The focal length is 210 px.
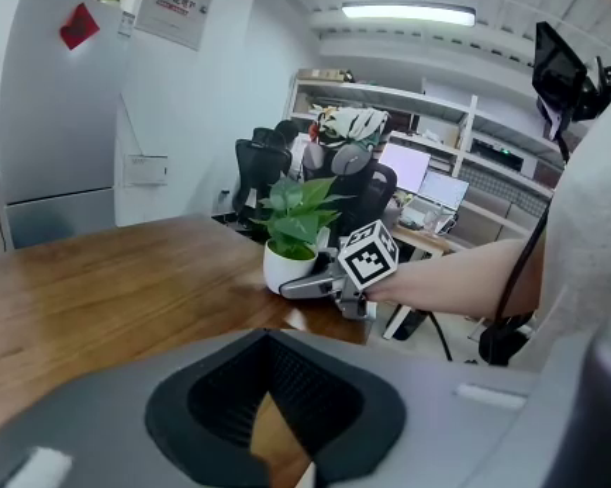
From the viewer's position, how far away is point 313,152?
2.900ft

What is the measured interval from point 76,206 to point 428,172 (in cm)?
231.1

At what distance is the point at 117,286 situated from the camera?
27.3 cm

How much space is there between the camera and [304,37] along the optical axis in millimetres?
2018

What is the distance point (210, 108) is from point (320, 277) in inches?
66.26

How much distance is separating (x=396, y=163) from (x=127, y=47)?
6.444ft

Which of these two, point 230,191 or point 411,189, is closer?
point 411,189

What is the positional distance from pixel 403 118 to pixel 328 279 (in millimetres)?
4669

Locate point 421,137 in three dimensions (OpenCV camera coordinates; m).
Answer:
(1.158, -1.003, 1.853)

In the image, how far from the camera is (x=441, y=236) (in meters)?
1.32

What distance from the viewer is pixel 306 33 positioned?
2.01 m

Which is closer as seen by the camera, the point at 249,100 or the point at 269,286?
the point at 269,286

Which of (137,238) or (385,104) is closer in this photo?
(137,238)

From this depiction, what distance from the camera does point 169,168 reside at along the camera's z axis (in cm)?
128.5

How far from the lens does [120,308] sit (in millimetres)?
243

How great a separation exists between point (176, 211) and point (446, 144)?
2.54 meters

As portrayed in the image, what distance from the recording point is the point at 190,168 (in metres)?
1.46

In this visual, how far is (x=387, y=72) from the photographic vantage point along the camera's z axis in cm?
244.6

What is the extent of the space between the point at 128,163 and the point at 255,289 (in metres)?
1.30

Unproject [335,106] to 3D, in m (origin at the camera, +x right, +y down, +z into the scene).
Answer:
(0.451, -1.783, 2.484)

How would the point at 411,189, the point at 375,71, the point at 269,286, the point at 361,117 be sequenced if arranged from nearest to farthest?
the point at 269,286
the point at 361,117
the point at 411,189
the point at 375,71

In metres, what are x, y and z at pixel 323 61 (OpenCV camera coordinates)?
(0.369, -2.676, 2.544)

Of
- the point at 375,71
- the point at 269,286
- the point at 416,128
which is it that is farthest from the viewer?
the point at 416,128
